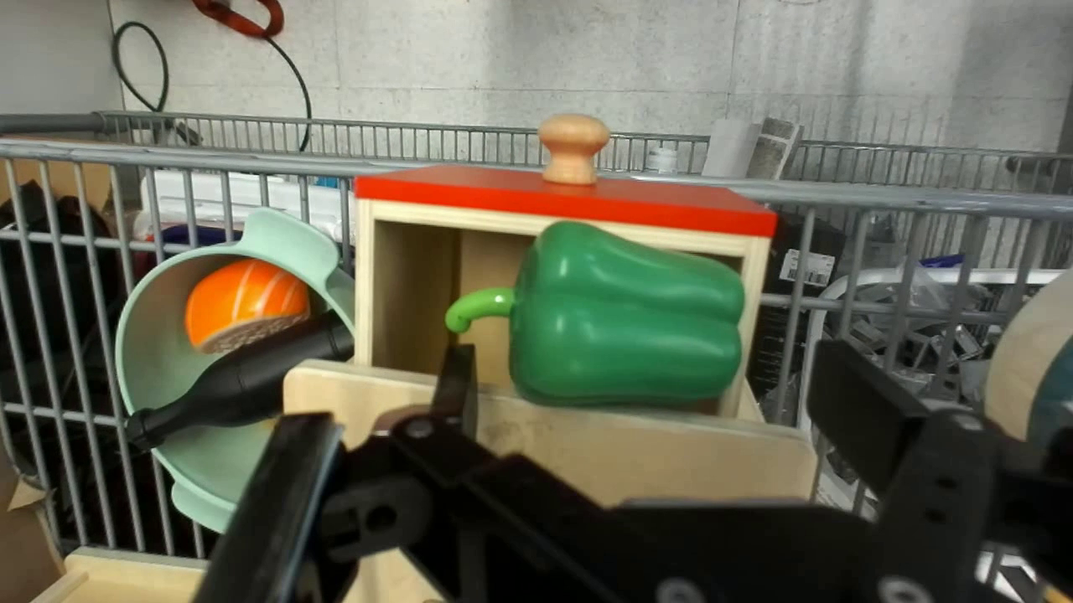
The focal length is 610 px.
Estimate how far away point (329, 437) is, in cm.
10.9
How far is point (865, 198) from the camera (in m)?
0.234
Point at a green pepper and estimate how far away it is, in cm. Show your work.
Pixel: (624, 308)
Endpoints: (589, 404), (599, 229)
Apparent size = √((599 − 589)² + (404 − 229)²) = 175 px
Actual size ≈ 4.3 cm
Depth = focal length × actual size ÷ apparent size = 610 × 4.3 ÷ 175 = 15.0 cm
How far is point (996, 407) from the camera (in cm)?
23.1
